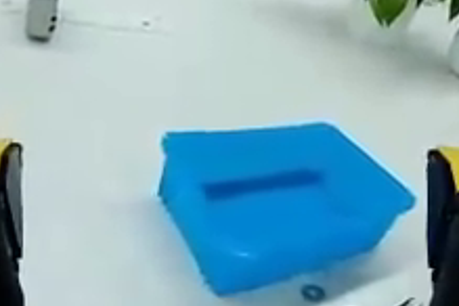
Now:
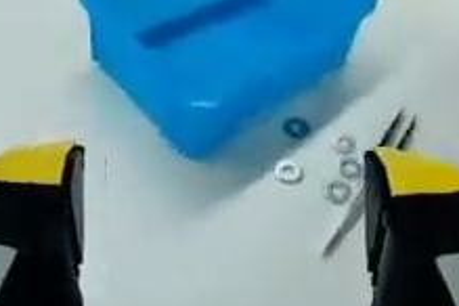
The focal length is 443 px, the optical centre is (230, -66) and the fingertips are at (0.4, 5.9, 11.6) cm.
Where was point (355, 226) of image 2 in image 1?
out of view
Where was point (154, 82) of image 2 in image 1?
[204, 226]
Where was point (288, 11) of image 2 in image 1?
[335, 195]
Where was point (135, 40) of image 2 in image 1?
[199, 189]
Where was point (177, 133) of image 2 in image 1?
[211, 271]
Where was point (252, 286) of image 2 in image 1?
out of view
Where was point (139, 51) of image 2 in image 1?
[200, 198]
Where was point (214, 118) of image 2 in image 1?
[246, 267]
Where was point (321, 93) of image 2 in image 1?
[342, 270]
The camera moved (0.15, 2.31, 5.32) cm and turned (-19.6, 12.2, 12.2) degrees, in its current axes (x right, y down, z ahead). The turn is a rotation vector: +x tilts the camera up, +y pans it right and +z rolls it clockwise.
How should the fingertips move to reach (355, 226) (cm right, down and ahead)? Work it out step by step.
Match in image 1: out of view, so can't triangulate
Depth by eye ≈ 18.5 cm
Right of the camera ≈ 6.4 cm
Down from the camera ≈ 15.0 cm
Offset = (right, down, depth) - fingertips = (6.4, 15.0, 18.5) - (0.4, 5.9, 11.6) = (6.0, 9.1, 6.9) cm
Between the fingers? no
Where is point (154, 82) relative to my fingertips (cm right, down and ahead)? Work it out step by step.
Match in image 1: (204, 226)
Lens distortion: too large to triangulate
Depth by eye ≈ 20.8 cm
Right of the camera ≈ -3.8 cm
Down from the camera ≈ 7.3 cm
Offset = (right, down, depth) - fingertips = (-3.8, 7.3, 20.8) - (0.4, 5.9, 11.6) = (-4.2, 1.4, 9.2) cm
Between the fingers? no
